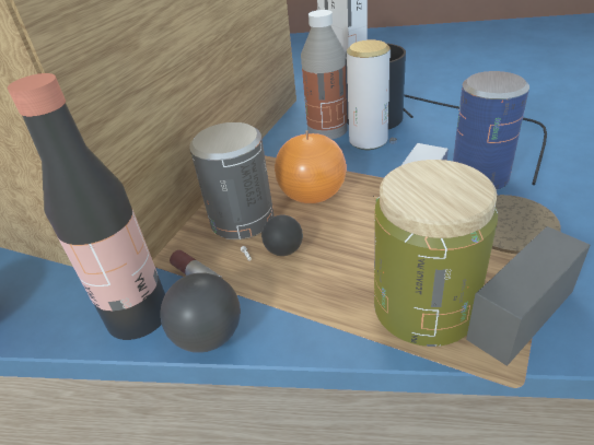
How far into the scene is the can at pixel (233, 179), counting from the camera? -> 47.3 cm
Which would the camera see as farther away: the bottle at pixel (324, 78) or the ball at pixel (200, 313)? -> The bottle
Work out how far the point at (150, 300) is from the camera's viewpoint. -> 42.0 cm
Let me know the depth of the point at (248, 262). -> 49.6 cm
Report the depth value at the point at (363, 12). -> 71.2 cm
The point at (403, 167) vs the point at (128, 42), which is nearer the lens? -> The point at (403, 167)
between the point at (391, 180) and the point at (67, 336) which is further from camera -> The point at (67, 336)
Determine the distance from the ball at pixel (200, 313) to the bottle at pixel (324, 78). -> 38.3 cm
